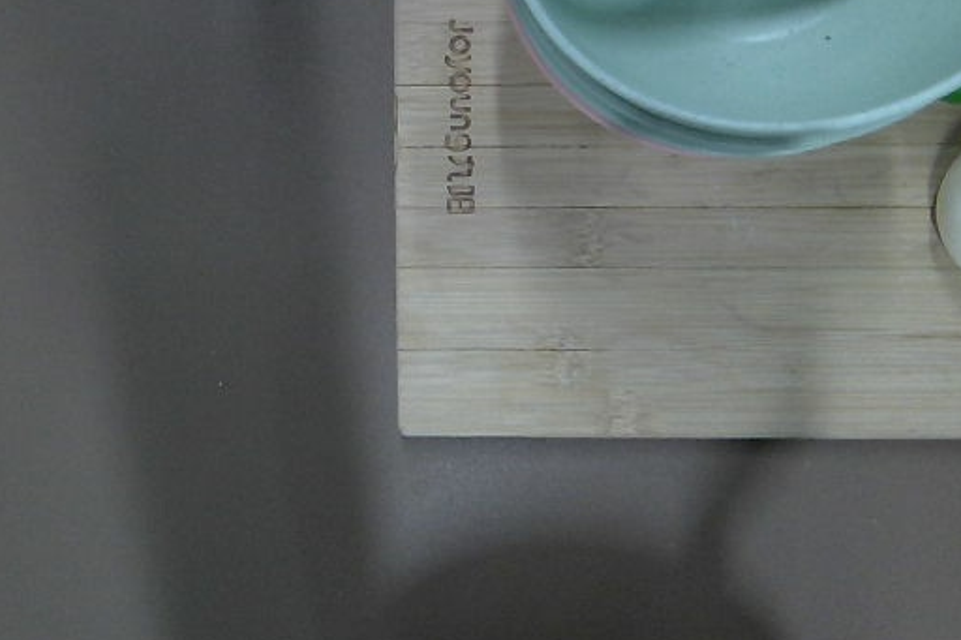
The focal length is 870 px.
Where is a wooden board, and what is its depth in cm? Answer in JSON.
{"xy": [597, 308], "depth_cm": 32.6}
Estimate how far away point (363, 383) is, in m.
0.341
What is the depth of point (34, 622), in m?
0.355
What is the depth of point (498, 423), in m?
0.331
